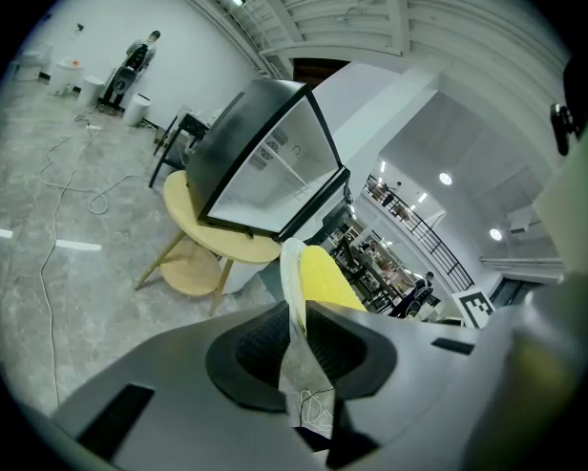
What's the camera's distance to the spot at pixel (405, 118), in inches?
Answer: 28 in or so.
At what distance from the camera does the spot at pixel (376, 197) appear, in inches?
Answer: Approximately 223 in.
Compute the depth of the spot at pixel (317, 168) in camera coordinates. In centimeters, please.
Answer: 64 cm from the camera.
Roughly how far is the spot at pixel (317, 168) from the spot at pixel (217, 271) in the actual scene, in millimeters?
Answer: About 824 mm, straight-line.
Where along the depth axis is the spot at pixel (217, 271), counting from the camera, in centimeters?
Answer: About 83 cm.
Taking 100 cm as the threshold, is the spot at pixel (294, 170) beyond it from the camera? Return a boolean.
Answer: False
